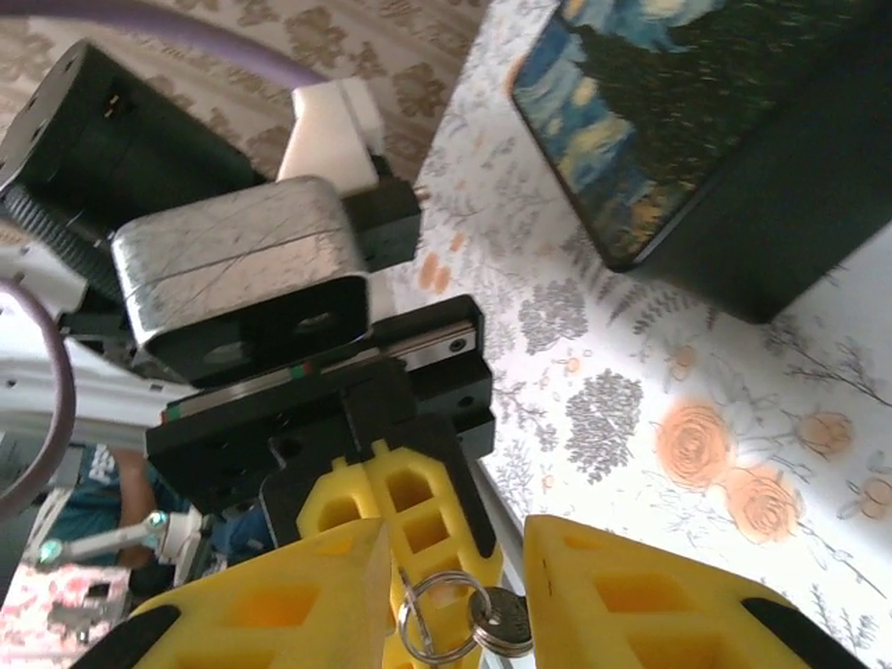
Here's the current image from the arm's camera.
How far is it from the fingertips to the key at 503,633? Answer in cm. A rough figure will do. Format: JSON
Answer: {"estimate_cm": 4}
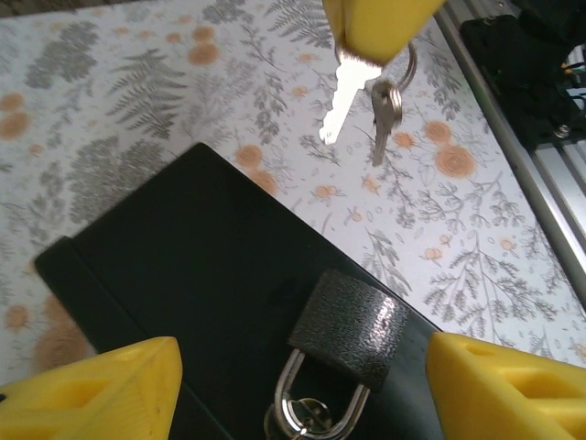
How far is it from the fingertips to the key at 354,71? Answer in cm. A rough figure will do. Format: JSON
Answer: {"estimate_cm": 8}
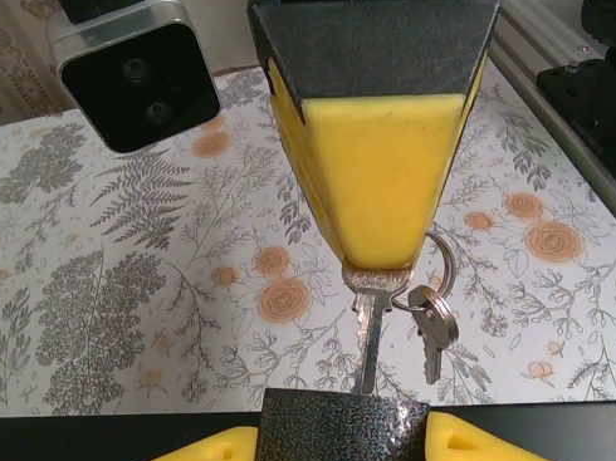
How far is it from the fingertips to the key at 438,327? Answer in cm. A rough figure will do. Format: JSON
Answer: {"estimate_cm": 4}
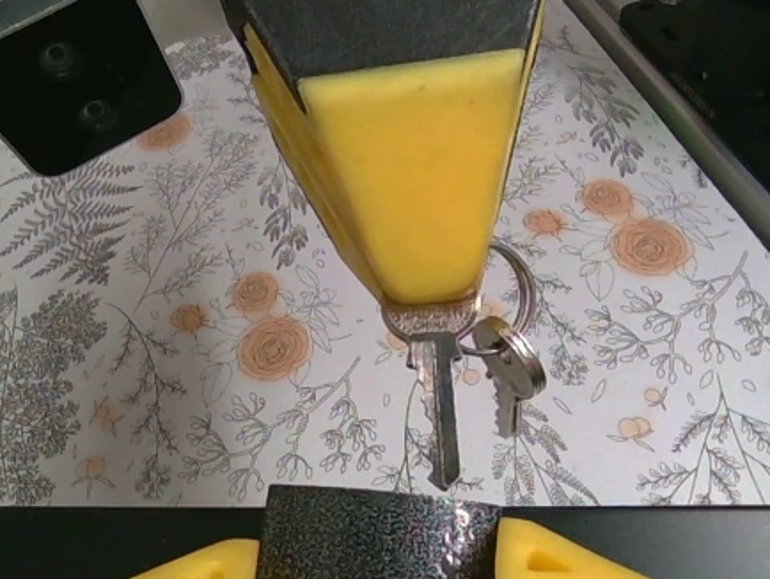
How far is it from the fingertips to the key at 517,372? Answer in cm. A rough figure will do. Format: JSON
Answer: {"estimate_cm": 4}
